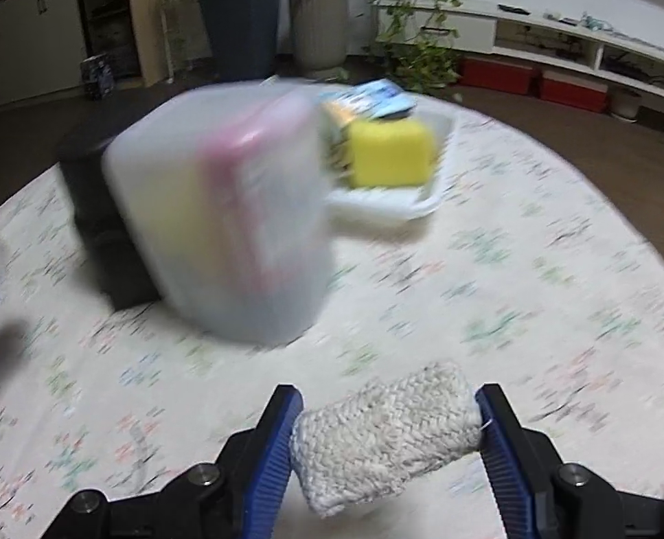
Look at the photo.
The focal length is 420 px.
Input: From where this photo was taken, how far away is the translucent lidded box at column 226, row 218? (in metres)
Output: 0.184 meters.
Input: The white tray at column 392, row 207 is how far from the camera? (in metres)
Output: 0.279 meters.
Input: If I'm looking through this camera, how far away is the black container at column 97, row 210? (in metres)
Output: 0.232 meters.
Input: Distance of the table at column 522, row 259 from the lens? (in metres)
Output: 0.278 meters.
Input: what is distance of the blue-labelled pack at column 378, row 101 to the camera
(in metres)
Output: 0.349 meters.
Input: How far off is the yellow sponge at column 388, row 151 from whoever took this picture? (in metres)
Output: 0.324 meters.
